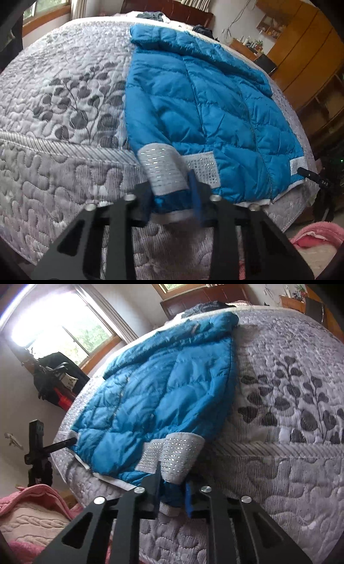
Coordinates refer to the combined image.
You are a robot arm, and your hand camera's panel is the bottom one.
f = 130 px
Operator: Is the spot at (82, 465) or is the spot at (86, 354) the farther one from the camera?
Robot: the spot at (86, 354)
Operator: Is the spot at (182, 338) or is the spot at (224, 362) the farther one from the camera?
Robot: the spot at (182, 338)
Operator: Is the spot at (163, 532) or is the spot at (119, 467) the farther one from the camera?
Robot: the spot at (119, 467)
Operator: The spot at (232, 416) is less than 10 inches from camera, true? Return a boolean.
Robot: true
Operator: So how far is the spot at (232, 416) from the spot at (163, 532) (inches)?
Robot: 5.8 inches
